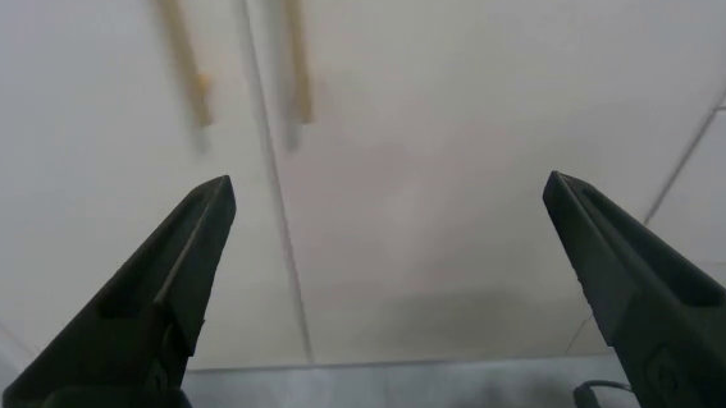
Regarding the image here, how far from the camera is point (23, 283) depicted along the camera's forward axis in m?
0.457

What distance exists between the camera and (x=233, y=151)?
0.362m

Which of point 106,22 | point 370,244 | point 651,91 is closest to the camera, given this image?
point 106,22

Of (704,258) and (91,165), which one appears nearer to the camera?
(91,165)

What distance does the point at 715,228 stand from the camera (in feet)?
1.586

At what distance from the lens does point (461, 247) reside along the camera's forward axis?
1.542ft

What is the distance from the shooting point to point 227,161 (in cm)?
36.8

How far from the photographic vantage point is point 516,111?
1.162 ft

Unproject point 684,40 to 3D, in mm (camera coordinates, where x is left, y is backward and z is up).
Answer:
(-255, -321, 130)

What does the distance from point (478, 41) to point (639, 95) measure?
0.525 feet

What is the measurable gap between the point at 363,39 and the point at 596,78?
197 mm

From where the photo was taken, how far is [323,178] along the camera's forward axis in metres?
0.389

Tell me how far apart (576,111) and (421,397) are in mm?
573

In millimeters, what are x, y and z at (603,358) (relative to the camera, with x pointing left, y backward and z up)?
(-455, -765, -292)

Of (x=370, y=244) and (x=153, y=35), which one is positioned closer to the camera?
(x=153, y=35)

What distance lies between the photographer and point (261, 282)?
0.488 m

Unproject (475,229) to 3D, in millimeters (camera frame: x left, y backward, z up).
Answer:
(-124, -452, -28)

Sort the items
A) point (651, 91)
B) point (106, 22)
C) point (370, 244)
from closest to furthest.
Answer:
point (106, 22), point (651, 91), point (370, 244)

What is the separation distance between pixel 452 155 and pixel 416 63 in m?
0.098

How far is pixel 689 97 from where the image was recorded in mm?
357

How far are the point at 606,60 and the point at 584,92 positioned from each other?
0.029 metres

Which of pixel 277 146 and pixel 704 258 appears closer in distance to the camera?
pixel 277 146

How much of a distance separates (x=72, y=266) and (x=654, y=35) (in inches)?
23.44
